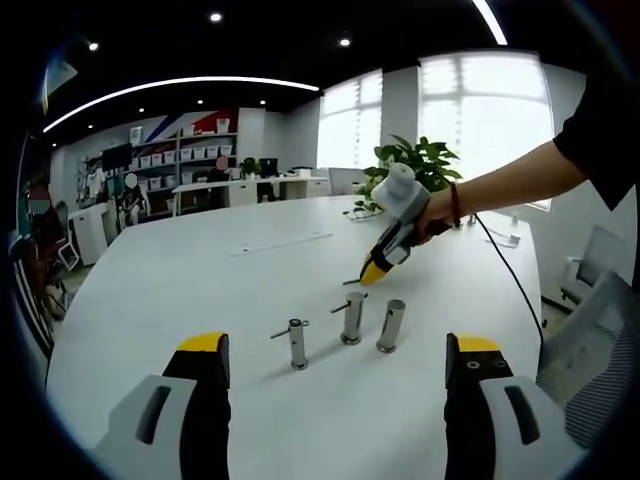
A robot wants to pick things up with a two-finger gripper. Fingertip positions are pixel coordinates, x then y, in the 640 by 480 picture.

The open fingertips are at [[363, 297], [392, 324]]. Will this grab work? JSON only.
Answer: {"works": false, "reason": "misses"}

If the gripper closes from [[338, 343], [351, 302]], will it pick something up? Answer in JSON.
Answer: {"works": true}

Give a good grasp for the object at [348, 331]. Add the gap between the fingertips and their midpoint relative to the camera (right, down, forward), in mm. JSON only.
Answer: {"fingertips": [[319, 330], [370, 313]], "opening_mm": 67, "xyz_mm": [15, 86, 223]}

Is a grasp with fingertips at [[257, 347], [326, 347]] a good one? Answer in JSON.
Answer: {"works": true}

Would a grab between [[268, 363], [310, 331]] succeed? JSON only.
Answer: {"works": true}

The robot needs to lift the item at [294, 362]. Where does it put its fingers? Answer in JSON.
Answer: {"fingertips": [[275, 371], [313, 327]]}

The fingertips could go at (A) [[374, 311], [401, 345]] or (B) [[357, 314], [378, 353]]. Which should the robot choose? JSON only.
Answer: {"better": "A", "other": "misses"}

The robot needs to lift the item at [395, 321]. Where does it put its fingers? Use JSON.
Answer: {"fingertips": [[374, 321], [409, 329]]}

